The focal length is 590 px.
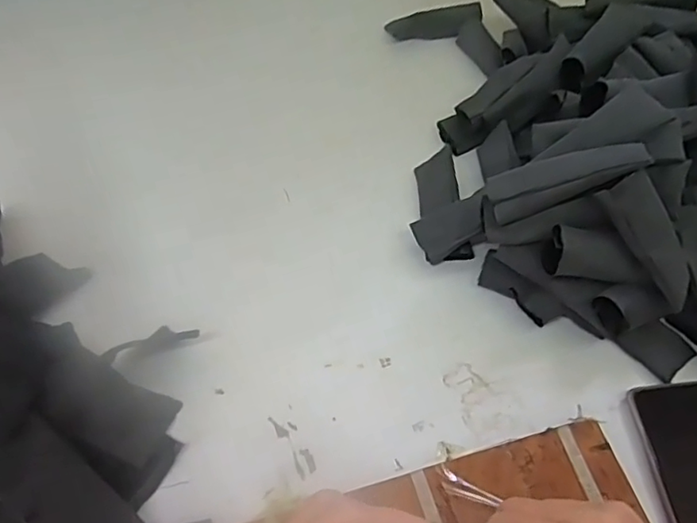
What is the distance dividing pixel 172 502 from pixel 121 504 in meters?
0.031

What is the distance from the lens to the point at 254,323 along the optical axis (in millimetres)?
471

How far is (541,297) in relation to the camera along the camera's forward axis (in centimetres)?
44.3

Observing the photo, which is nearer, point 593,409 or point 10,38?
point 593,409

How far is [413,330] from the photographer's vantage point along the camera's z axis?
0.463 metres

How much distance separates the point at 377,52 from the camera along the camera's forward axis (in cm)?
67.0

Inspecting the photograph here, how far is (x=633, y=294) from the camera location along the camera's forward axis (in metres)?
0.412

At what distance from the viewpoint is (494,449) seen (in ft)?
1.303

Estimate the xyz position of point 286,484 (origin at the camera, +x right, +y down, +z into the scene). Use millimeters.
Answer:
(-42, 153, 395)

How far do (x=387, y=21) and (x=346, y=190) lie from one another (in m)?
0.260

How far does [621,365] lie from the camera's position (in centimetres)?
44.0

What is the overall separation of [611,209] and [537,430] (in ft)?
0.537

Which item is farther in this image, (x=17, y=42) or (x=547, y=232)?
(x=17, y=42)

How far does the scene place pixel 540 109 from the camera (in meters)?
0.530

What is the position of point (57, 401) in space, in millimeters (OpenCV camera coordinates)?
(-196, 95, 396)

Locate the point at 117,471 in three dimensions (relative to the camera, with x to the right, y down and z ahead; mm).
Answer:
(-153, 139, 385)

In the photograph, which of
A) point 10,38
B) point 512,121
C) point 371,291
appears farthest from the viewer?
point 10,38

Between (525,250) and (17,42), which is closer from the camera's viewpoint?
(525,250)

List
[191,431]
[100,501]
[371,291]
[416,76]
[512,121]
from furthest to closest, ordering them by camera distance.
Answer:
[416,76]
[512,121]
[371,291]
[191,431]
[100,501]

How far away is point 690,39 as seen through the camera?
554 millimetres

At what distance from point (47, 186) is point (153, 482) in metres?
0.320

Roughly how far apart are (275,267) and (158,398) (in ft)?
0.471

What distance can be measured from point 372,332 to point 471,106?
0.239m
